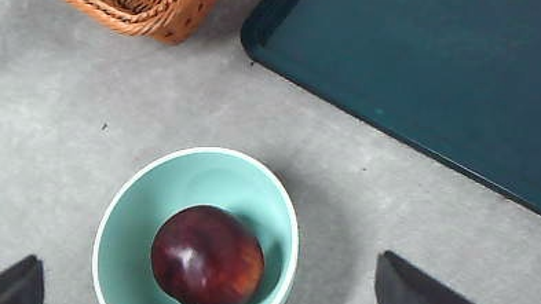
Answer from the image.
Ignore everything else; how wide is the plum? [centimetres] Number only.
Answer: 6.2
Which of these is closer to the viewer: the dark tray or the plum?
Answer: plum
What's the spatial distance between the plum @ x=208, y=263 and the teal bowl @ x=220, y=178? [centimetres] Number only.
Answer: 6.1
